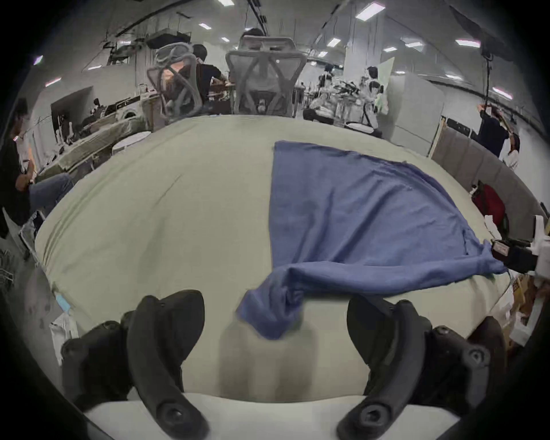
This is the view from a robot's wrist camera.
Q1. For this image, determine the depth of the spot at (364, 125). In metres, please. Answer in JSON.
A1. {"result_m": 2.339}

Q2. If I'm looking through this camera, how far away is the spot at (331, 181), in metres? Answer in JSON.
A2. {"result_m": 0.297}

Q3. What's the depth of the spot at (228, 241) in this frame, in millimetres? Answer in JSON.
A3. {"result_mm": 178}

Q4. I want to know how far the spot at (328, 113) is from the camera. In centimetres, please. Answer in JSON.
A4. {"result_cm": 300.1}

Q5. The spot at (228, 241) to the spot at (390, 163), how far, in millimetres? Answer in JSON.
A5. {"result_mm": 532}

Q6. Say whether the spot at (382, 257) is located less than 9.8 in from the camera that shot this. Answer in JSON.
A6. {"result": true}

